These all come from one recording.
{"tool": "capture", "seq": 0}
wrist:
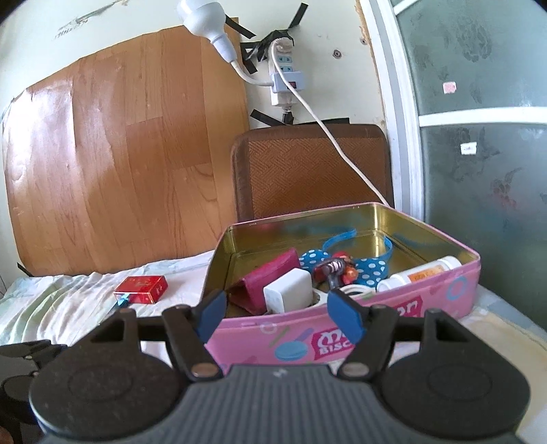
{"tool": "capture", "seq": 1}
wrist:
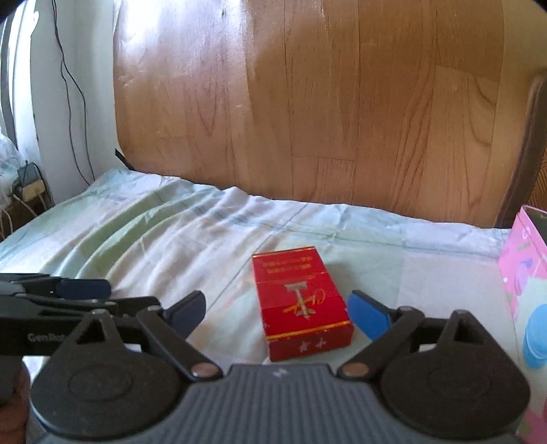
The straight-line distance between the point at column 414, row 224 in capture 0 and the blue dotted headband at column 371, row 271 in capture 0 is 111 millimeters.
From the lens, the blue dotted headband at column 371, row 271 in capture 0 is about 339 millimeters away.
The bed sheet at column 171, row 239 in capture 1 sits 266 millimeters from the camera.
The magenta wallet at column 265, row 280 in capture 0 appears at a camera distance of 311 millimeters.
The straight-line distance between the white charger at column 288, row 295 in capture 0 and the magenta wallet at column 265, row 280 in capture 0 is 43 millimeters.
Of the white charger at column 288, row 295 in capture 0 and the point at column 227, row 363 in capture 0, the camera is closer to the point at column 227, row 363 in capture 0.
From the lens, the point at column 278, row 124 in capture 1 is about 316 millimeters away.
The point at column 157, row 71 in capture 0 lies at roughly 419 millimeters from the camera.
